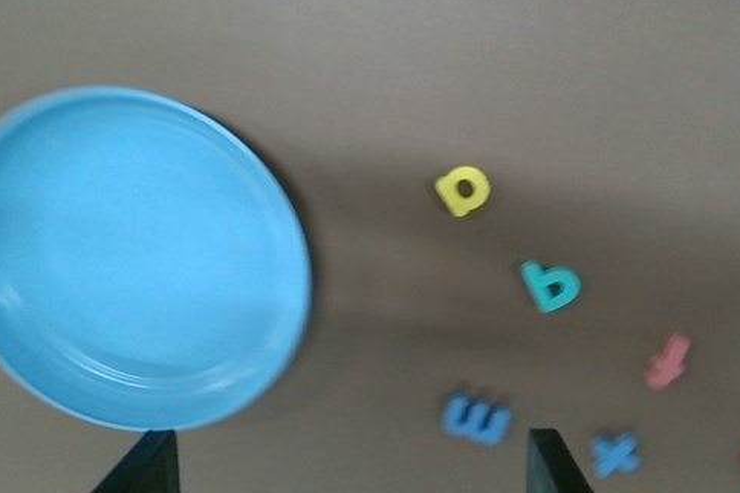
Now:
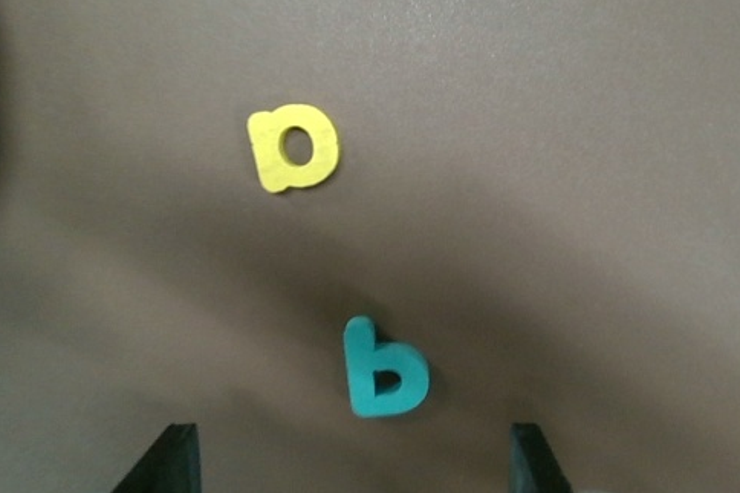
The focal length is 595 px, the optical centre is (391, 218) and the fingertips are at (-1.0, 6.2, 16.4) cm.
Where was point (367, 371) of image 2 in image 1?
[542, 287]
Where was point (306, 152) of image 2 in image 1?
[471, 190]
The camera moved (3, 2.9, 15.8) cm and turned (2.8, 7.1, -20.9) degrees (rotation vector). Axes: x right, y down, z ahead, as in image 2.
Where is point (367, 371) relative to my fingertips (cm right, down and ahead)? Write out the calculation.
Same point in image 1: (542, 287)
Lens distortion: small
With the camera's turn undone = (542, 287) rotated by (-2.8, -7.1, 20.9) degrees = (429, 350)
Shift in x = 429 − 367 = 62 px
Pixels from centre = 429 − 391 = 38 px
Depth = (focal length × move right − pixels from centre × move ahead) / shift = (595 × 3 − 38 × 15.8) / 62 = (1785 − 600.4) / 62 = 1184.6 / 62 = 19.1 cm
Right of the camera = (x − centre x) × depth / focal length = (367 − 391) × 19.1 / 595 = -0.8 cm
Down from the camera = (y − centre y) × depth / focal length = (371 − 218) × 19.1 / 595 = 4.9 cm
From the fingertips = (right, down, depth) − fingertips = (-0.8, 4.9, 19.1) − (-1.0, 6.2, 16.4) = (0.2, -1.3, 2.7) cm
Between the fingers? no
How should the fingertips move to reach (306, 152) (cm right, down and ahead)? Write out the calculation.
Same point in image 1: (471, 190)
Lens distortion: small
With the camera's turn undone = (471, 190) rotated by (-2.8, -7.1, 20.9) degrees = (398, 235)
Shift in x = 398 − 306 = 92 px
Pixels from centre = 398 − 391 = 7 px
Depth = (focal length × move right − pixels from centre × move ahead) / shift = (595 × 3 − 7 × 15.8) / 92 = (1785 − 110.6) / 92 = 1674.4 / 92 = 18.2 cm
Right of the camera = (x − centre x) × depth / focal length = (306 − 391) × 18.2 / 595 = -2.6 cm
Down from the camera = (y − centre y) × depth / focal length = (152 − 218) × 18.2 / 595 = -2.0 cm
From the fingertips = (right, down, depth) − fingertips = (-2.6, -2.0, 18.2) − (-1.0, 6.2, 16.4) = (-1.6, -8.2, 1.8) cm
Between the fingers? no
